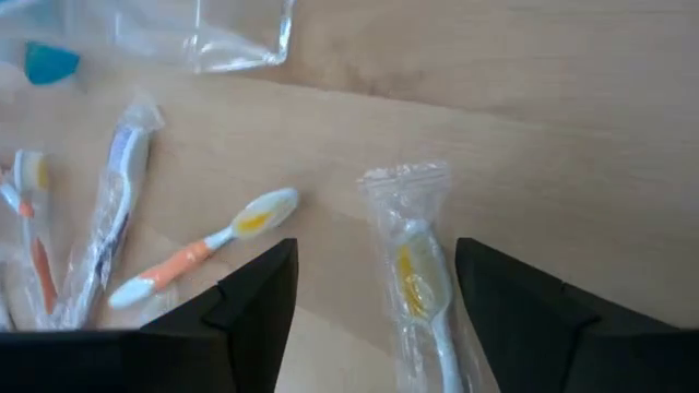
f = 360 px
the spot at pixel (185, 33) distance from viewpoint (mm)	175
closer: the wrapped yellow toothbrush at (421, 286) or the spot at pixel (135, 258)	wrapped yellow toothbrush at (421, 286)
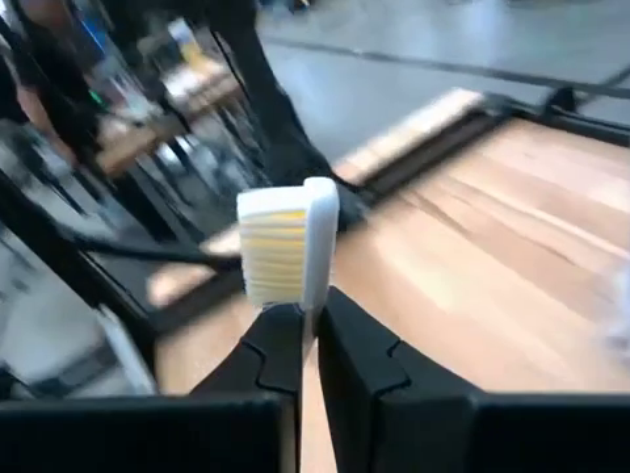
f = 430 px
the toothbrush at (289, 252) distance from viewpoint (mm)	93
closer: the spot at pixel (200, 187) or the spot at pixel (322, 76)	spot at pixel (200, 187)
